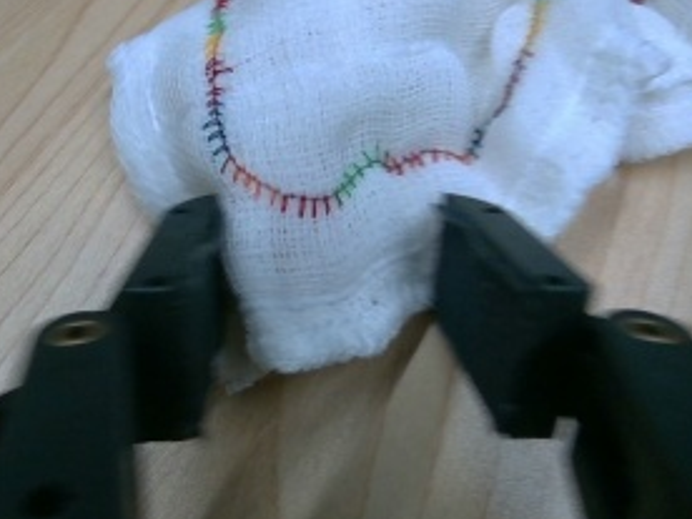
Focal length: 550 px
[request] Find the depth of the point at 292,204.
Options: 176mm | 89mm
[reply] 89mm
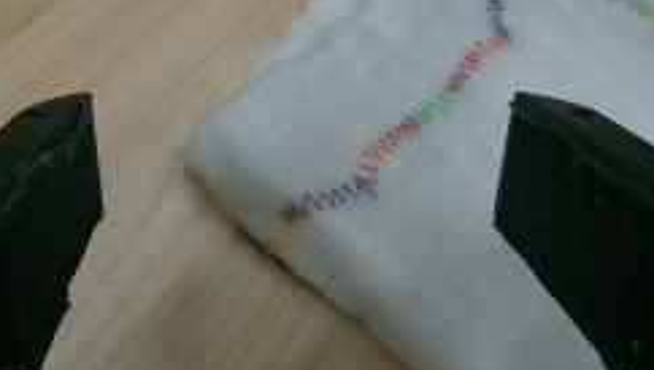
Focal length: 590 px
[request] Find the depth of the point at 368,157.
Options: 226mm | 382mm | 134mm
[reply] 134mm
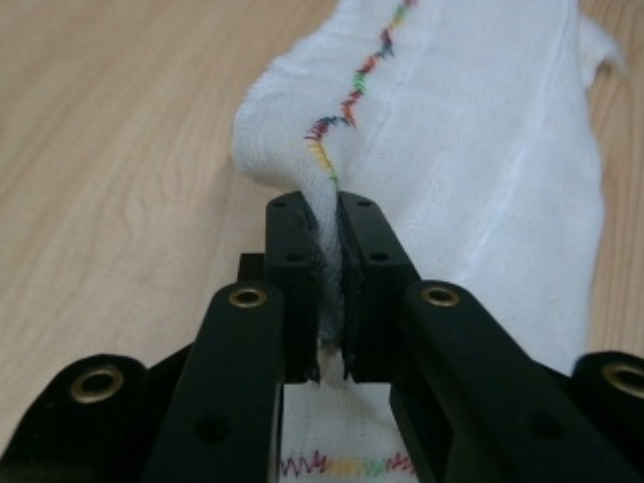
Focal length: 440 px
[request] Find the depth of the point at 568,242.
Options: 151mm | 106mm
[reply] 151mm
